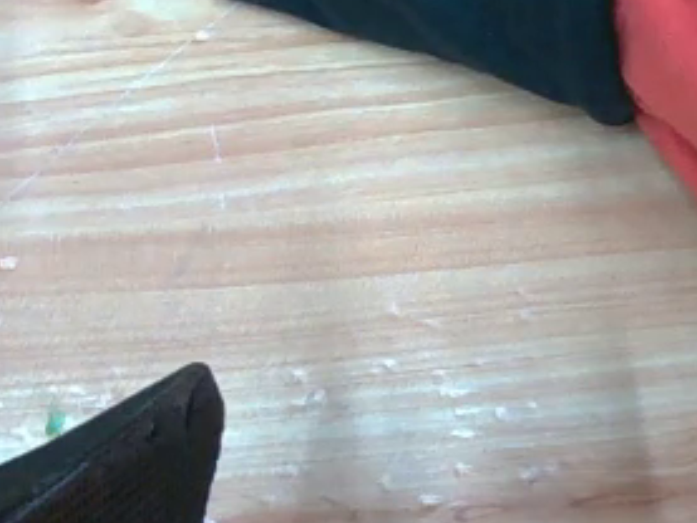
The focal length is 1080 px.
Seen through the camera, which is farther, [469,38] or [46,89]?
[46,89]

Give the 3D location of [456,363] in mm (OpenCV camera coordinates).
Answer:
(20, 19, 200)

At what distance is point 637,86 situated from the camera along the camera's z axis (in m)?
0.182

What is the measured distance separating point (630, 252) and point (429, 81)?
0.054 meters

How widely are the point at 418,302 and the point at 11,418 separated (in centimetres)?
7.3

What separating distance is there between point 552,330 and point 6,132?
10.9 cm

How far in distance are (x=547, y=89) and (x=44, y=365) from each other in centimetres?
10.4

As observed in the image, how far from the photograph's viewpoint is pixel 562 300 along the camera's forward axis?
20.5cm

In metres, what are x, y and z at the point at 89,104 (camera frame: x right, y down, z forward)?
(-0.049, -0.030, 0.219)

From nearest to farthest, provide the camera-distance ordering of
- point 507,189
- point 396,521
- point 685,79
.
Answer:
point 685,79 → point 396,521 → point 507,189

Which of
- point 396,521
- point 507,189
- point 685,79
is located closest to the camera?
point 685,79

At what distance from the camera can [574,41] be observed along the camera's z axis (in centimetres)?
18.4

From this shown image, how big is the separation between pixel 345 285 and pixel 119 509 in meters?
0.094

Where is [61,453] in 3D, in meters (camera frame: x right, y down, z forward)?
(-0.028, 0.019, 0.115)

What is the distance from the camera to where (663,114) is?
0.179 meters

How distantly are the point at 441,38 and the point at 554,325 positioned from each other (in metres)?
0.059

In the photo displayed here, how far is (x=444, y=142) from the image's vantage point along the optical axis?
0.217 meters

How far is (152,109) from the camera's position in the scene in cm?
21.8

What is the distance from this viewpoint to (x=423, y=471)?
0.192 metres

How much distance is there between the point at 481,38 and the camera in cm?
19.8

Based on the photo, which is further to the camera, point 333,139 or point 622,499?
point 333,139

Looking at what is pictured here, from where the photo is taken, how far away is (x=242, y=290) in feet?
0.672
